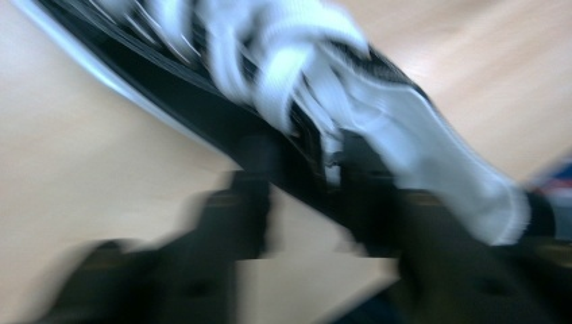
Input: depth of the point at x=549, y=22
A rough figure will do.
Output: 19 centimeters
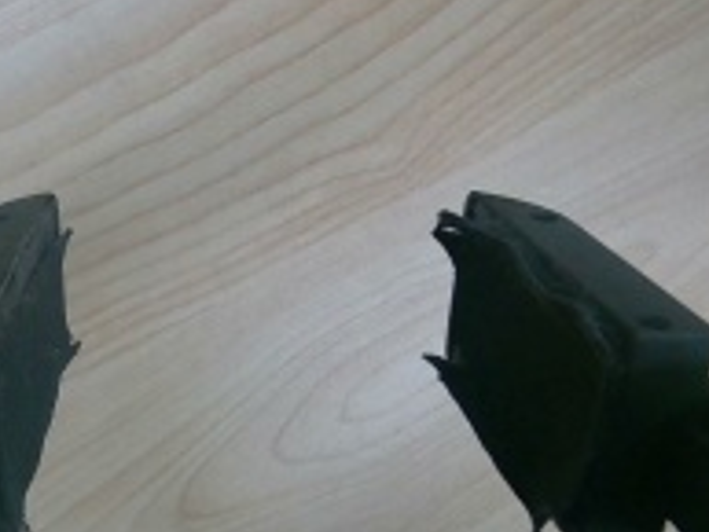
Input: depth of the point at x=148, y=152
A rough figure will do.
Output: 21 centimeters
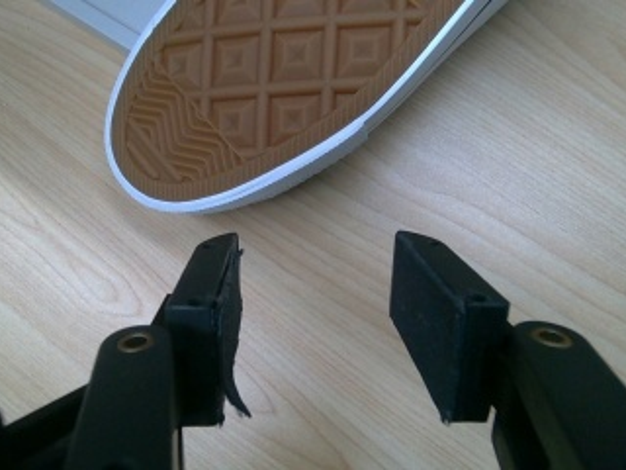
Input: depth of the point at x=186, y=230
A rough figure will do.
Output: 20 centimeters
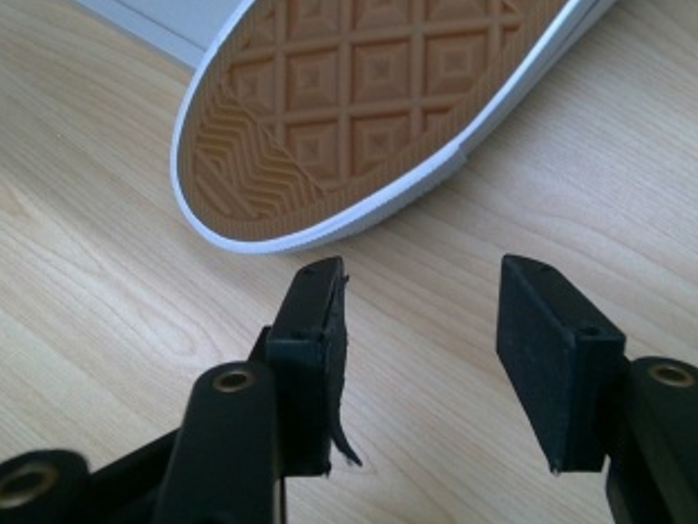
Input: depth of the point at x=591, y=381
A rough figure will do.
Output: 7 centimeters
